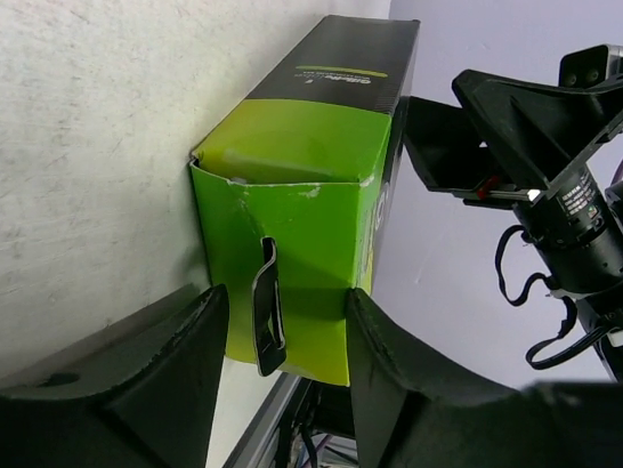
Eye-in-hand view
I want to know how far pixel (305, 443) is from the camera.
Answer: 15.9 inches.
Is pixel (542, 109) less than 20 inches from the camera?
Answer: Yes.
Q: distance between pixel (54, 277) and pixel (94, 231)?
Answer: 0.5 inches.
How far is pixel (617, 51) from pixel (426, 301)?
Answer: 18.7 inches.
